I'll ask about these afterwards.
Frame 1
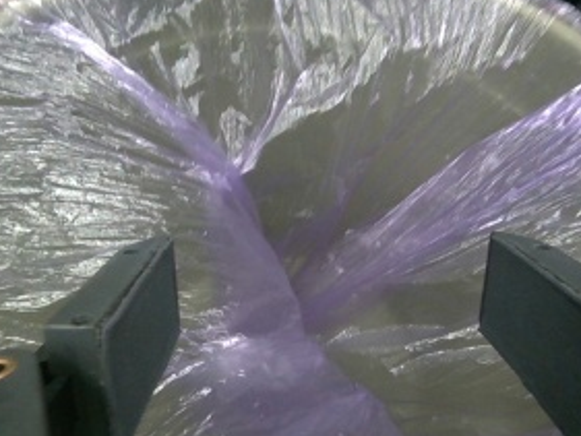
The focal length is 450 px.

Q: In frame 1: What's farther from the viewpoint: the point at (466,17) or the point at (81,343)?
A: point at (466,17)
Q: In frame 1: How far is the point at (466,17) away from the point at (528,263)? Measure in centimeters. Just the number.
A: 11
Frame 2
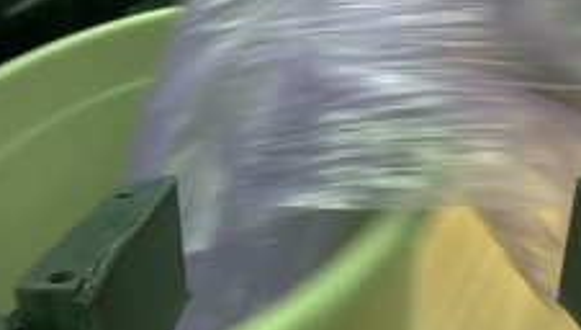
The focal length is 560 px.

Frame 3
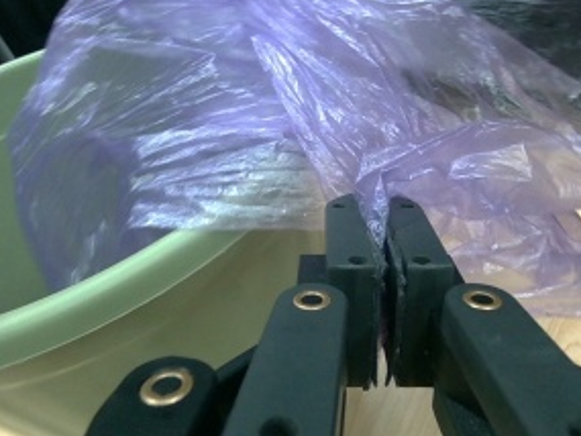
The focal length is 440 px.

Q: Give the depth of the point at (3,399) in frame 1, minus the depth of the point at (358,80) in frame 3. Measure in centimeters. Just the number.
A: -9
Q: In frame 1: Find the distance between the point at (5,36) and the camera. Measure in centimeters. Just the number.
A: 14
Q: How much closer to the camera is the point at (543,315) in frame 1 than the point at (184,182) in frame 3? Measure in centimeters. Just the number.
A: 4
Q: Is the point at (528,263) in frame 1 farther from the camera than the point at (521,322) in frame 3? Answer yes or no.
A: Yes.
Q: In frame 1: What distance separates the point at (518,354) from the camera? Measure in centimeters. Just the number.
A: 9
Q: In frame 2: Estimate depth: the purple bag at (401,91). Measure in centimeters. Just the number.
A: 14
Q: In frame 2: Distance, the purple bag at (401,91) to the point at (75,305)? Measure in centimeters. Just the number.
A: 10
